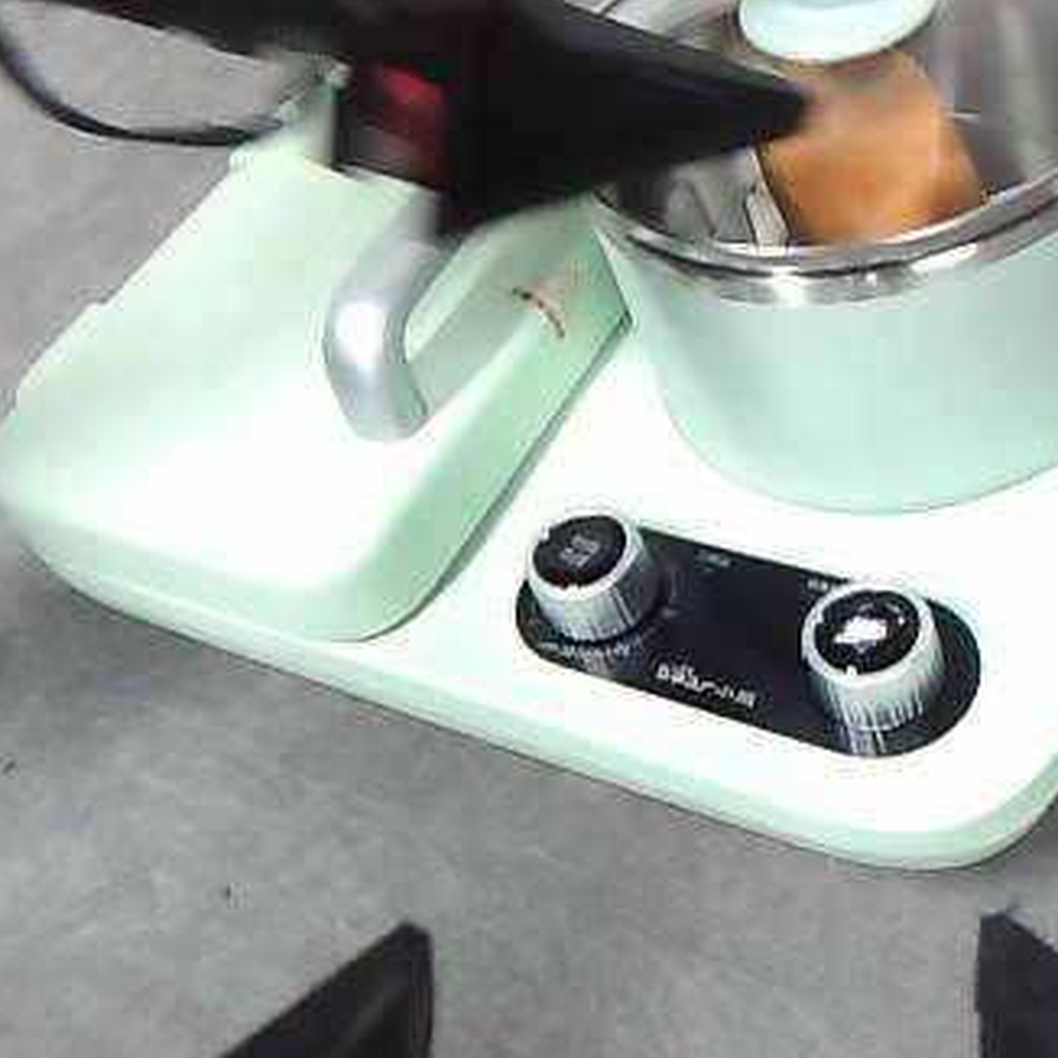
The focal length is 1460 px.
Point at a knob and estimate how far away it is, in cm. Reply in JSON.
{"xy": [868, 640], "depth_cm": 35.5}
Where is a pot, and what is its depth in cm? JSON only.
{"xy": [910, 371], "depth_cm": 35.6}
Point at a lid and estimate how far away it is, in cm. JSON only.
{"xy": [1046, 40], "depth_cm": 39.6}
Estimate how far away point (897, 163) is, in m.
0.369
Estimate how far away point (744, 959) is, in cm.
39.0
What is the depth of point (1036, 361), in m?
0.364
